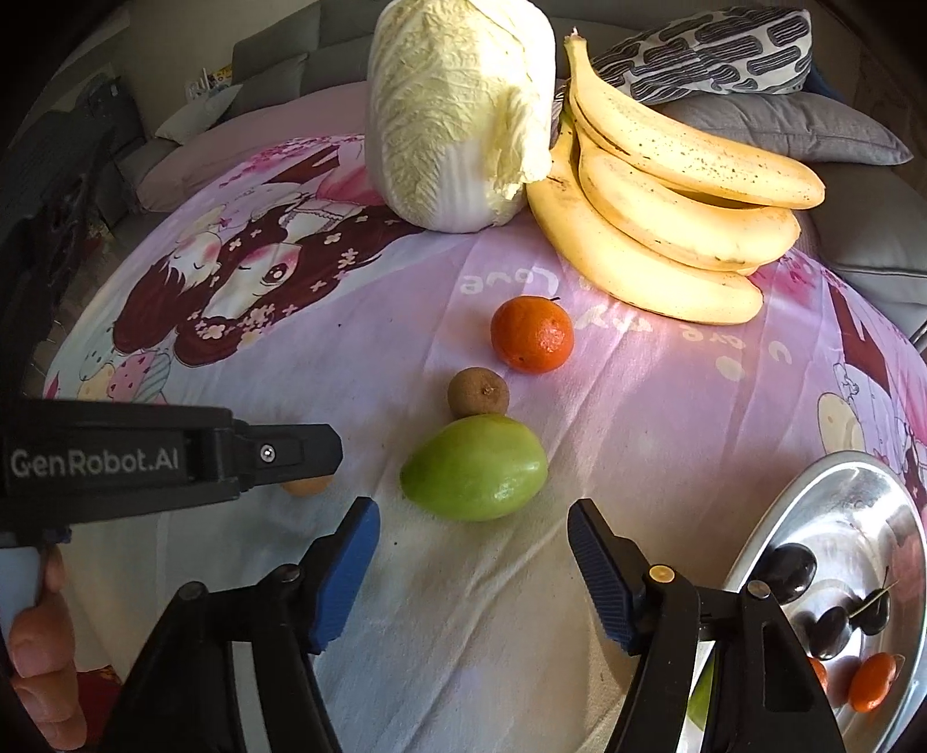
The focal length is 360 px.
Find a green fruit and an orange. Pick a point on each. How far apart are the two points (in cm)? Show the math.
Green fruit: at (484, 466), depth ≈ 11.7 cm
Orange: at (532, 333), depth ≈ 14.4 cm
Offset in the image plane ≈ 5.5 cm
Depth offset = 14.4 - 11.7 = 2.7 cm
Straight-line distance = √(offset in the image plane² + depth offset²) = √(5.5² + 2.7²) = 6.1 cm
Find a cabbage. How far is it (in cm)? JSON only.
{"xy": [478, 129], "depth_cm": 13.2}
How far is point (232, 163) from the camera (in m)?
0.551
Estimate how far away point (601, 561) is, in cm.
8.2
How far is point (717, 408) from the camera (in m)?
0.146
